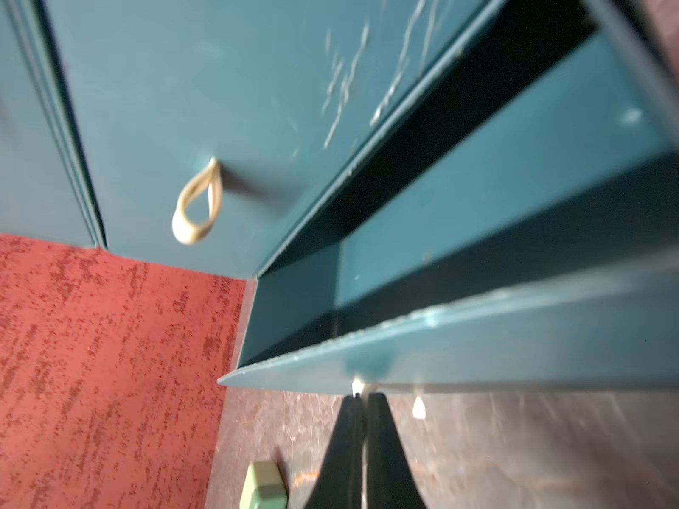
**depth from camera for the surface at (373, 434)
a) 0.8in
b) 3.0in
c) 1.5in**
b)

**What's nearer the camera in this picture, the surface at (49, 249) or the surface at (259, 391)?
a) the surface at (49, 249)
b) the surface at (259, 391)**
b)

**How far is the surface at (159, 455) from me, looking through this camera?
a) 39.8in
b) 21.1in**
b)

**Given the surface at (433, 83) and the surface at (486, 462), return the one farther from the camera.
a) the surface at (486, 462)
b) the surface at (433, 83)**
a)

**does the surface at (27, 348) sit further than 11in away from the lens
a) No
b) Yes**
b)

